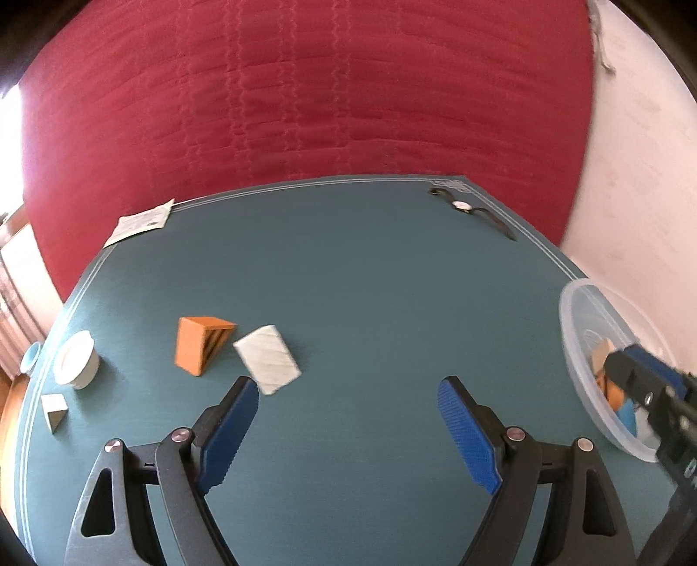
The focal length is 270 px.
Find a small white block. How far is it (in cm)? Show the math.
Location: (262, 350)
Edge pixels: (252, 331), (282, 386)
Size in the image = sqrt((282 - 252)**2 + (386 - 331)**2) = 63 px
Actual size ~ 4.3 cm
Distance = focal length * actual size / size in the image = 270 * 4.3 / 63 = 18.4 cm
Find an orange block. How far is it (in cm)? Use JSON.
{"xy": [201, 337], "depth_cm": 17.6}
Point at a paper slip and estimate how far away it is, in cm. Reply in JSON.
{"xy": [153, 219], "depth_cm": 37.5}
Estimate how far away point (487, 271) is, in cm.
27.6
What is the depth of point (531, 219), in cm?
62.9
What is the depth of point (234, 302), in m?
0.238
